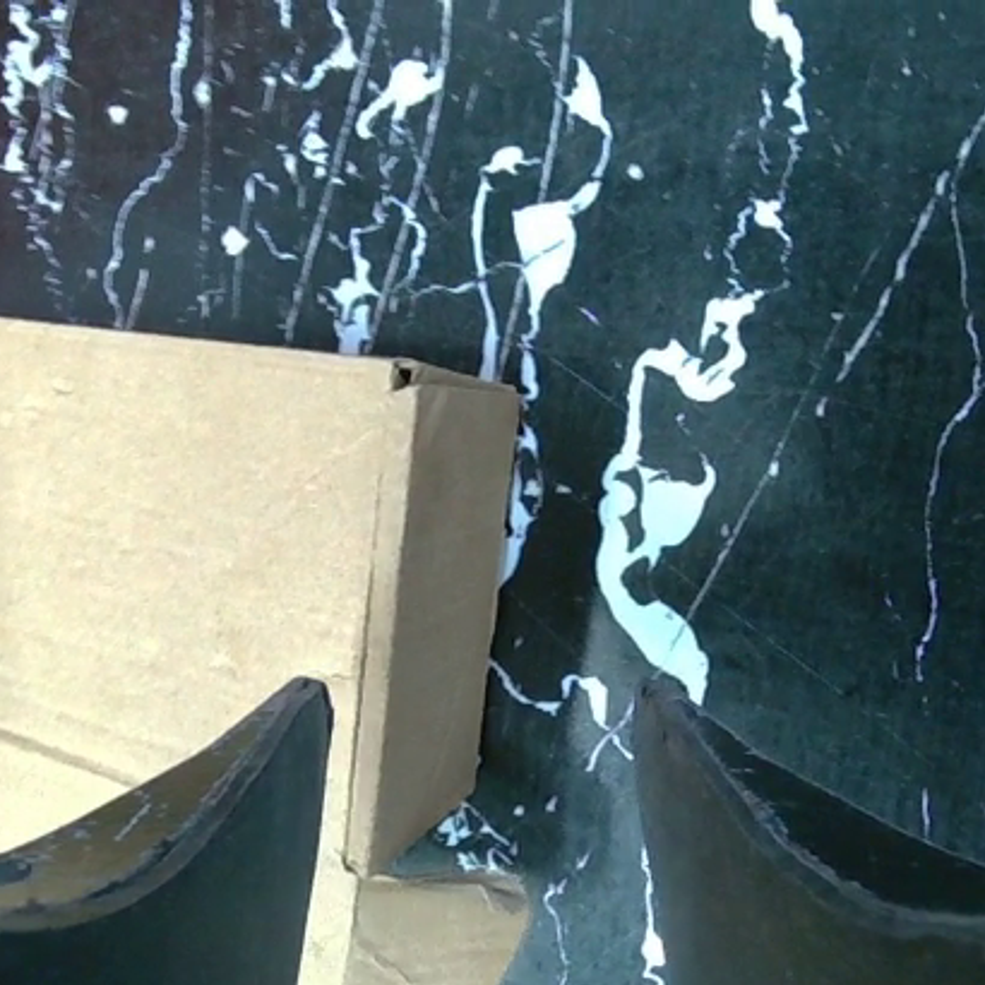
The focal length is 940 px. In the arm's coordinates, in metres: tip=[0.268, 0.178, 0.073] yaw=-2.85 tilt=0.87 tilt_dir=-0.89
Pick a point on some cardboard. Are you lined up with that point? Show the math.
Cardboard: pixel (70, 541)
Going straight down, the gripper lands at: (603, 653)
Offset right in the image ~ -0.095 m
Offset up in the image ~ 0.025 m
Image right, in the arm's axes = (cos(yaw), sin(yaw)) = (cos(-2.85), sin(-2.85)) = (-0.958, -0.287)
Image up, in the arm's axes = (-sin(yaw), cos(yaw)) = (0.287, -0.958)
Move = offset right * image right + offset up * image up = -0.095 * (-0.958, -0.287) + 0.025 * (0.287, -0.958) = (0.098, 0.003) m
Target = tip + move = (0.268, 0.178) + (0.098, 0.003) = (0.366, 0.181) m
Length of the move = sqrt(0.098**2 + 0.003**2) = 0.098 m
Lined up (within 0.02 m)? 0.098 >= 0.02, so no
